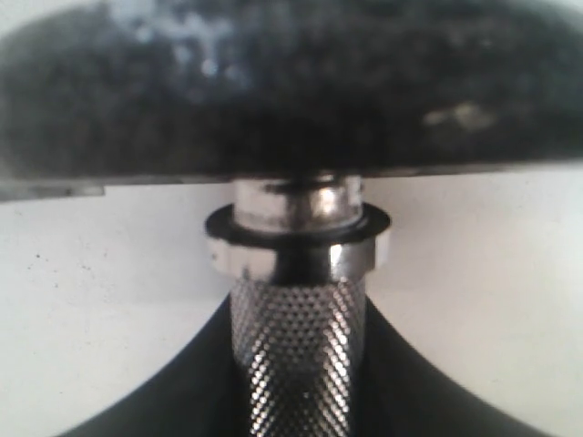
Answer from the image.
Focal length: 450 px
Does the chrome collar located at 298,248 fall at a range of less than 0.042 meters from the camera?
no
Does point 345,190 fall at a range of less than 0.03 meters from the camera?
no
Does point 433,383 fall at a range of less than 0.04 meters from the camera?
no
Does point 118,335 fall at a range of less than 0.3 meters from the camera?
yes
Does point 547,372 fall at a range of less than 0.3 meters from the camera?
yes
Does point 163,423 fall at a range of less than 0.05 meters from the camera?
no
